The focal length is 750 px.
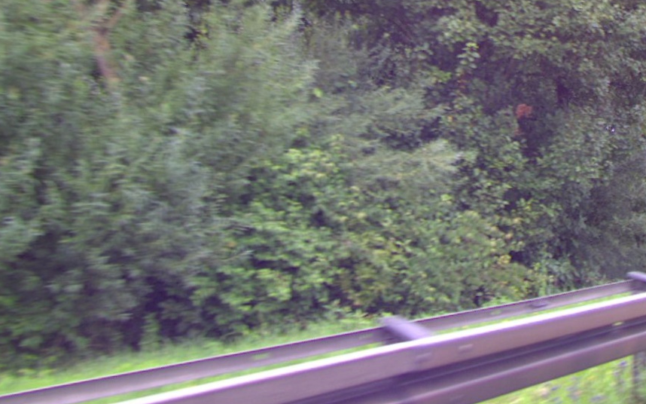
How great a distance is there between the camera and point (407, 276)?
854 centimetres

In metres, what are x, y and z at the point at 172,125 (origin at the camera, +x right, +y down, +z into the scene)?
(-1.38, -0.68, 7.02)

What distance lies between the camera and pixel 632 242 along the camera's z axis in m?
12.5

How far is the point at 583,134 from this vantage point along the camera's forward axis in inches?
431

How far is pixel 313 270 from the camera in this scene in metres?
8.16

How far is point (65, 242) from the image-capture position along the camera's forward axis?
6.36m

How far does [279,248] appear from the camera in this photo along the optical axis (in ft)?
26.2

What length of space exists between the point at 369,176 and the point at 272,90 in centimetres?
169

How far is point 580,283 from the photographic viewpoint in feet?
41.2

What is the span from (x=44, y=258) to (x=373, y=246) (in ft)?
11.3

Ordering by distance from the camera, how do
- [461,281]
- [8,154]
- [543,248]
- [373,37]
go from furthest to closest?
[373,37]
[543,248]
[461,281]
[8,154]

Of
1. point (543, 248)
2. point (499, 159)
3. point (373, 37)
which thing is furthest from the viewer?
point (373, 37)

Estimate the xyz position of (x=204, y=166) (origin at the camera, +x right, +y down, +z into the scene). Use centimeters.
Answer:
(-111, -32, 717)

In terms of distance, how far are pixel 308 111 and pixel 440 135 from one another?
2.22 m

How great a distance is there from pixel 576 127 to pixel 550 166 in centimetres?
82

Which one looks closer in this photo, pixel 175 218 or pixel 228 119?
pixel 175 218

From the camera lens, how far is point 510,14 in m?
10.6

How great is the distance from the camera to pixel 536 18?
9748 millimetres

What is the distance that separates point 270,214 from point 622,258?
24.8ft

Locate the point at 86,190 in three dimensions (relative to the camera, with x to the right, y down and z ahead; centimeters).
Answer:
(-189, -10, 619)

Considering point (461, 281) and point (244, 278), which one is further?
point (461, 281)

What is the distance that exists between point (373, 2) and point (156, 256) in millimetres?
5923

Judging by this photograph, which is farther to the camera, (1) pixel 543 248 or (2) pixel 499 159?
(1) pixel 543 248
